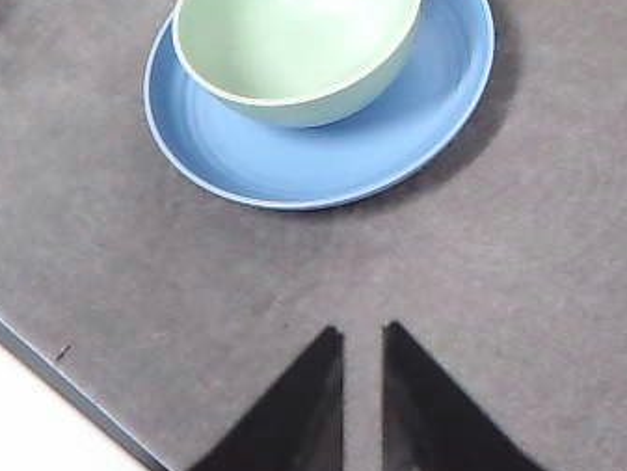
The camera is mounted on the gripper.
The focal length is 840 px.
Question: Tell me which of the spot at (x=598, y=360) and the spot at (x=380, y=21) is more distant from the lens.
Answer: spot at (x=380, y=21)

Question: Camera-to-spot at (x=317, y=296) range? (Unit: mm)
Answer: 416

Question: the depth at the spot at (x=285, y=215)? (Unit: mm)
Answer: 443

Question: What is the distance between the camera and the spot at (x=521, y=12)? (Unit: mm)
Answer: 466

Question: Using depth, how far is the spot at (x=313, y=174) from the spot at (x=285, y=215)? (Unit: mm)
Answer: 26

Question: Checking: how far is the spot at (x=313, y=174) from my camera right now? (Unit: mm)
Answer: 440

Question: What is the distance between the camera and the spot at (x=462, y=174)? (Unit: mm)
Answer: 426

